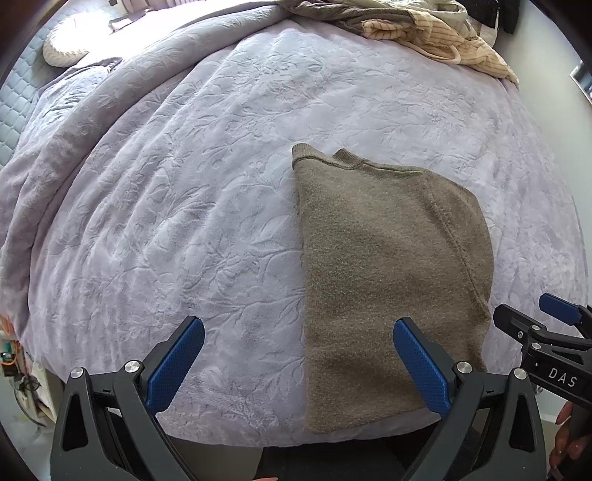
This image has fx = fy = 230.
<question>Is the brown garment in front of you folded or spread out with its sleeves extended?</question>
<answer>It is folded, with no sleeves stretched out.</answer>
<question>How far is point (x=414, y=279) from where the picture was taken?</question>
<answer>18.3 cm.</answer>
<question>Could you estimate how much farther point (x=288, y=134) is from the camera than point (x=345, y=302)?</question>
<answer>9.5 cm.</answer>
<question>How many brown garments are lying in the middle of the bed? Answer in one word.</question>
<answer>One</answer>
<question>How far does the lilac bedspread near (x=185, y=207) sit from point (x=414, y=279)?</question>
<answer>24.4 cm.</answer>
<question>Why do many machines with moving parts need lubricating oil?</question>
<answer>Oil reduces friction between the moving parts, so they wear less and stay cooler.</answer>
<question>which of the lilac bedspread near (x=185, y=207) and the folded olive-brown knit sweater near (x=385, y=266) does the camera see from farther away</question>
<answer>The lilac bedspread.</answer>
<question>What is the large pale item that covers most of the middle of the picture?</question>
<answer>A lilac quilted bedspread</answer>
